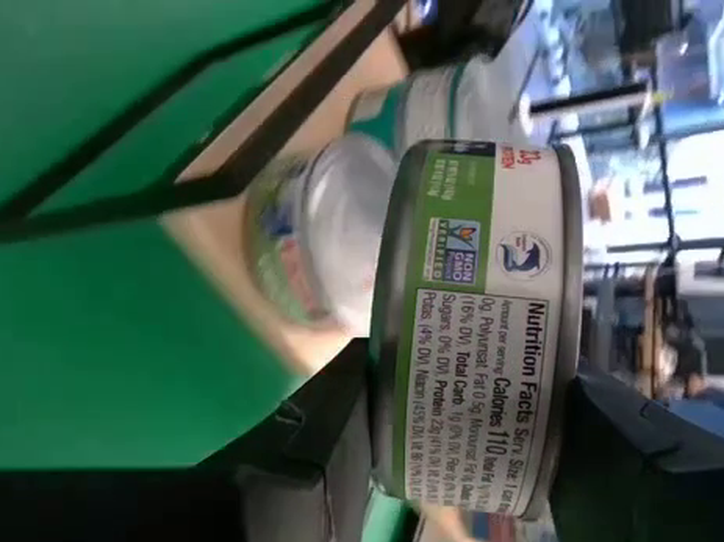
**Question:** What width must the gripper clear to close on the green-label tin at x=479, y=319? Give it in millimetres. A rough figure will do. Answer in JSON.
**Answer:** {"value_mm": 32}

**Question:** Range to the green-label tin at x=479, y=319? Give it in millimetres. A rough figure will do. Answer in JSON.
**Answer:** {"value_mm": 85}

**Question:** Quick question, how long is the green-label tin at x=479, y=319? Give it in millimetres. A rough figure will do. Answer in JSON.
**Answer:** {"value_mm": 71}

